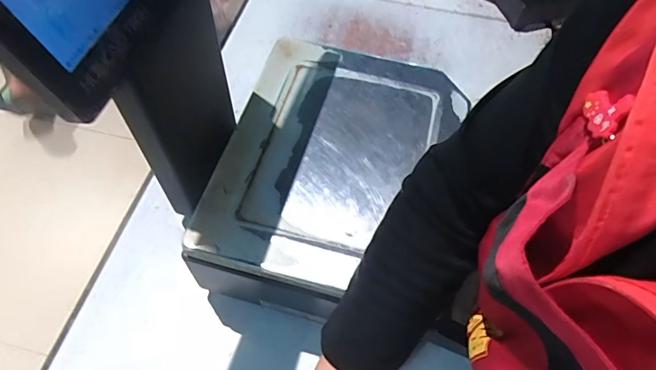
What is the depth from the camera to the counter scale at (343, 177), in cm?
60.3
